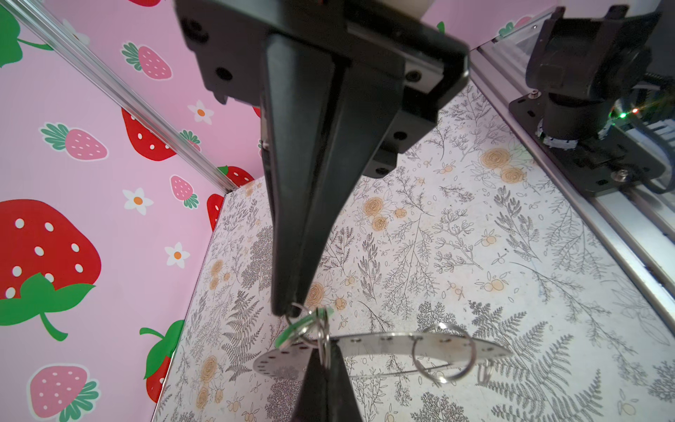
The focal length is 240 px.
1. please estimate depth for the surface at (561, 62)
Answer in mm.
Around 248 millimetres.
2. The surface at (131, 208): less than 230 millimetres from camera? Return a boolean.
False
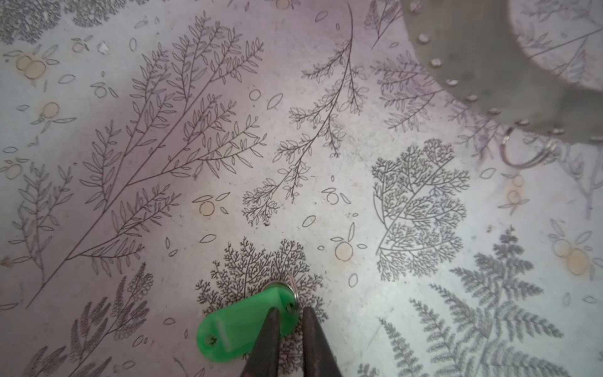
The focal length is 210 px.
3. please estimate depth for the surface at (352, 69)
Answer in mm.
Around 119 millimetres.
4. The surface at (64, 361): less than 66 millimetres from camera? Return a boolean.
False
